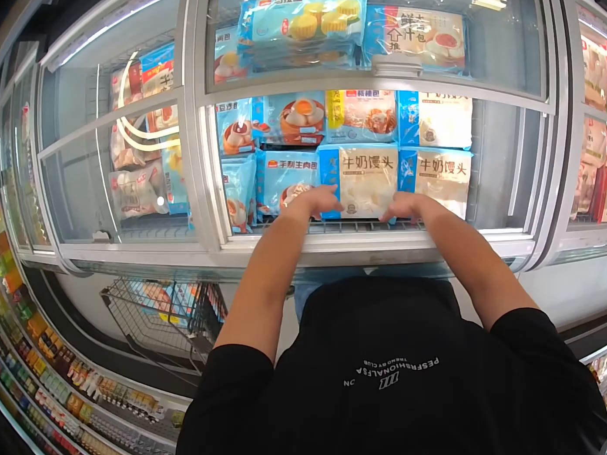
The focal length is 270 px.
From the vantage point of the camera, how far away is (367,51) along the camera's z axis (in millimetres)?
569

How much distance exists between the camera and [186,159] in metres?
0.464

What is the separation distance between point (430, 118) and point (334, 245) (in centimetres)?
44.2

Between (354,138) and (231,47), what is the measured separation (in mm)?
476

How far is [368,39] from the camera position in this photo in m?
0.553

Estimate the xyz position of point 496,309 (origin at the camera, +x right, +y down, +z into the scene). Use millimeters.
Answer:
(234, 105, 255)

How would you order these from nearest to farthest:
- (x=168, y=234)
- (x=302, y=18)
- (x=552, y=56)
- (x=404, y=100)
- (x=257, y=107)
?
(x=552, y=56) < (x=302, y=18) < (x=404, y=100) < (x=257, y=107) < (x=168, y=234)

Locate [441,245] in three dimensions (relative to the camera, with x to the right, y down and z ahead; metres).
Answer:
(0.241, 0.032, 0.425)

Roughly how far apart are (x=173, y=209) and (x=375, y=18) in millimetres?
903

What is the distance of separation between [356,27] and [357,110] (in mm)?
265

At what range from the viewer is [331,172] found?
2.369 ft

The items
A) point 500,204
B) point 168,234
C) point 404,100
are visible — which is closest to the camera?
point 500,204

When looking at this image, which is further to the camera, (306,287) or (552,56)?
(306,287)

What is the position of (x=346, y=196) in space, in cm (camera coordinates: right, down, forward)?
(11.8, -8.5, 72.8)

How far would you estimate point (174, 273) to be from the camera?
85.8 cm

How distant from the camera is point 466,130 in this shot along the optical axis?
603mm

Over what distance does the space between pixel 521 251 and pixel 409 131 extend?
16.71 inches

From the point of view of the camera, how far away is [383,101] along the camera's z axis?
660mm

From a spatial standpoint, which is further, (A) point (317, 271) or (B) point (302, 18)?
(A) point (317, 271)

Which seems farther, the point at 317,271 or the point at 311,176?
the point at 311,176

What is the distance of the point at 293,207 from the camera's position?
0.506 meters

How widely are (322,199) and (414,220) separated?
26.7cm

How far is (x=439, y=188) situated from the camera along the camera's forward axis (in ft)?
2.204
